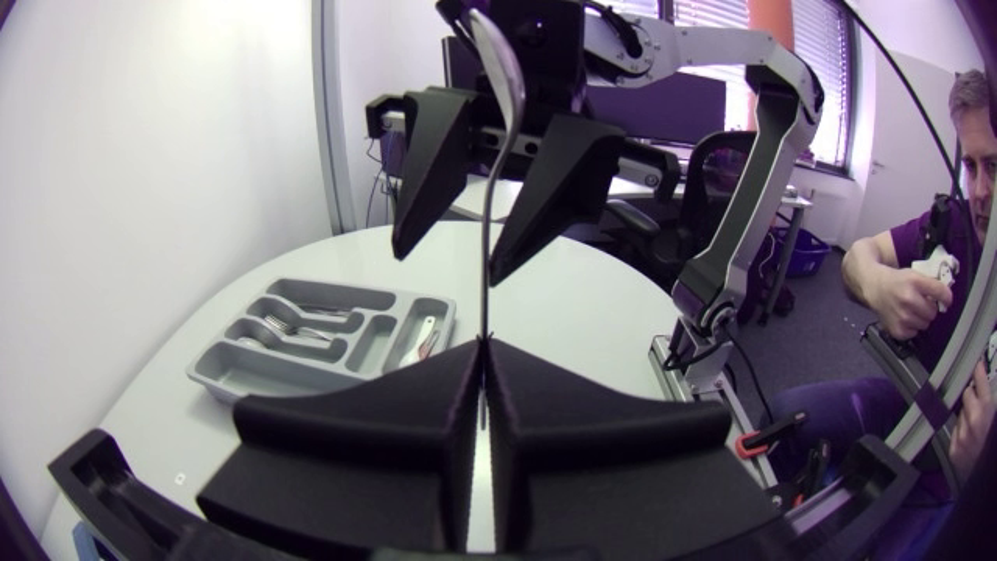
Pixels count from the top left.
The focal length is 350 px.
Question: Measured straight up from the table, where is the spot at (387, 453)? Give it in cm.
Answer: 31.5

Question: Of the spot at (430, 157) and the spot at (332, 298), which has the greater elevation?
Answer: spot at (430, 157)

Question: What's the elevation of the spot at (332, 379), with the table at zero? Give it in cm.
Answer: 3.2

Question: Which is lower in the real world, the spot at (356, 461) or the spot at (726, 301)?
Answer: spot at (726, 301)

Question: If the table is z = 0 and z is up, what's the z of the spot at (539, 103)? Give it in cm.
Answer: 34.8

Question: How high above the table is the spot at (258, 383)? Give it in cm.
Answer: 0.0

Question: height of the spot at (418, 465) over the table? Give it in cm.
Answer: 31.4

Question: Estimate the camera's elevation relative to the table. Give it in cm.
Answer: 35.4

